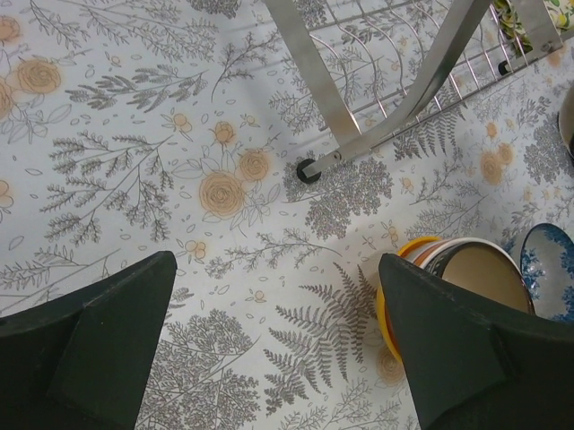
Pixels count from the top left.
[request] Assuming the fingertips can cover 0.99 metres in a straight line, is the blue-patterned bowl at x=543, y=254 close enough for them to reach?
(a) No (b) Yes
[reply] (b) Yes
[request] To avoid a collision with the dish rack at x=369, y=49, should the gripper sidestep left or right?
(a) left (b) right
[reply] (a) left
